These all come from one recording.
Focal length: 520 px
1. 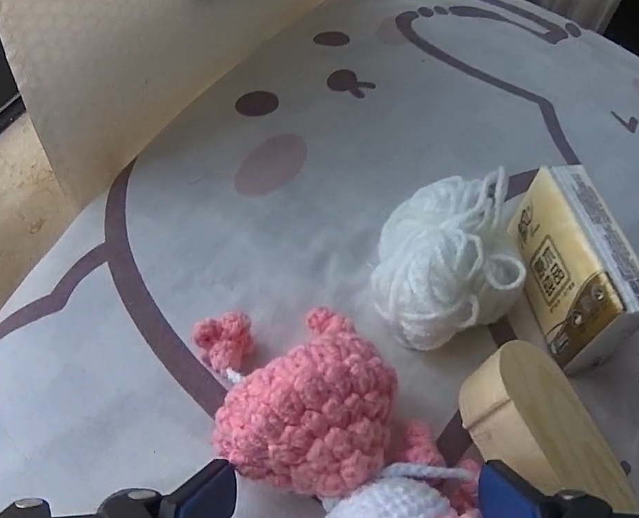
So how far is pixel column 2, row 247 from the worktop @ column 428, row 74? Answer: approx. 28.9 cm
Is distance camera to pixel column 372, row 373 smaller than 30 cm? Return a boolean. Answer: true
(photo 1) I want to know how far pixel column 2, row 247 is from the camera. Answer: approx. 28.3 cm
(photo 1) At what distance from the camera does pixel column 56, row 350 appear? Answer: approx. 19.4 cm
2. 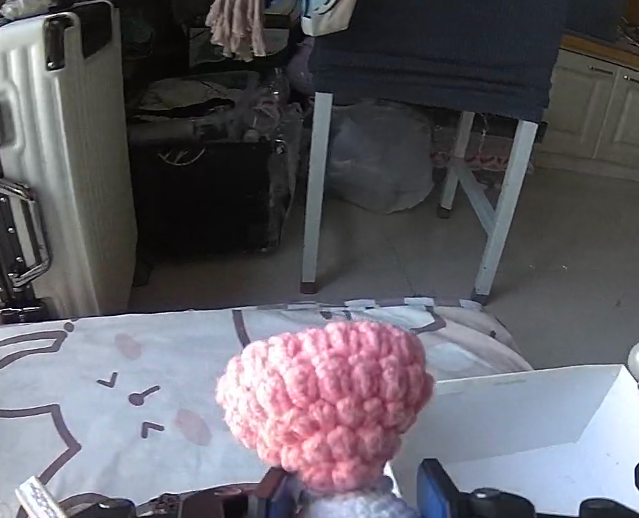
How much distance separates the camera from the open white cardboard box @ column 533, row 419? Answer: approx. 44.4 cm
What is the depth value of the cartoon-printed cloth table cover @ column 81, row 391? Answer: approx. 50.5 cm
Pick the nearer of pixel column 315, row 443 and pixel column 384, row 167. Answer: pixel column 315, row 443
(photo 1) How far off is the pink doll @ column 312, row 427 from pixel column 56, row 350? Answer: approx. 12.1 cm
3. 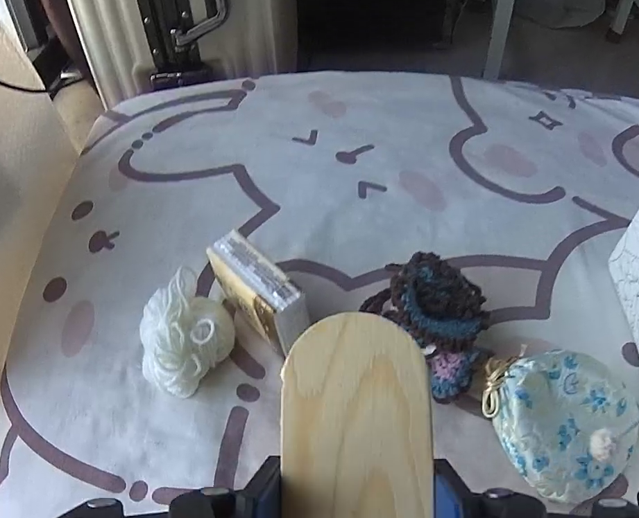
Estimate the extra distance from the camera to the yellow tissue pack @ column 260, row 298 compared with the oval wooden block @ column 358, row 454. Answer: approx. 16.5 cm
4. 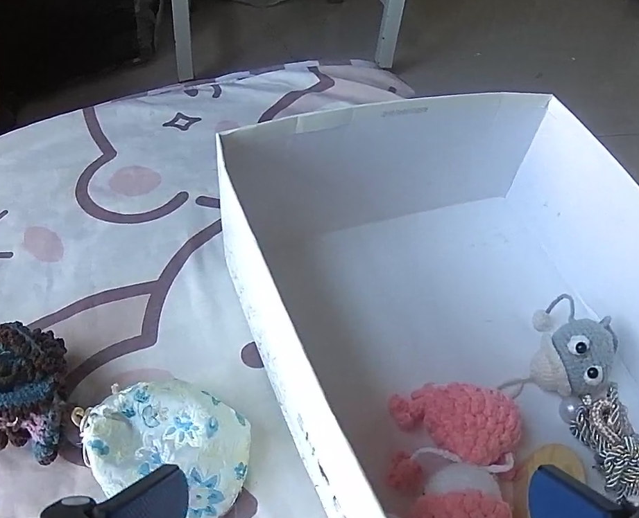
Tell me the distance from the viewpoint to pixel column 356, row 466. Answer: approx. 17.3 cm
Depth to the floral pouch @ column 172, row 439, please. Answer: approx. 26.8 cm
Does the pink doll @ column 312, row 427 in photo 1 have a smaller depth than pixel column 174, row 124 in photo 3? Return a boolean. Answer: true
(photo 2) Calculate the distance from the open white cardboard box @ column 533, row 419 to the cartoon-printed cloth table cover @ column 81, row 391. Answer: approx. 46.9 cm
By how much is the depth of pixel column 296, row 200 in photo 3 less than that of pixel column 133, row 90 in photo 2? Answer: 74.6 cm
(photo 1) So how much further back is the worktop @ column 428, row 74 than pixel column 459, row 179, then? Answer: approx. 12.5 cm
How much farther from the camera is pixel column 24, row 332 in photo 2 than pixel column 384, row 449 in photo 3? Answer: 43.8 cm
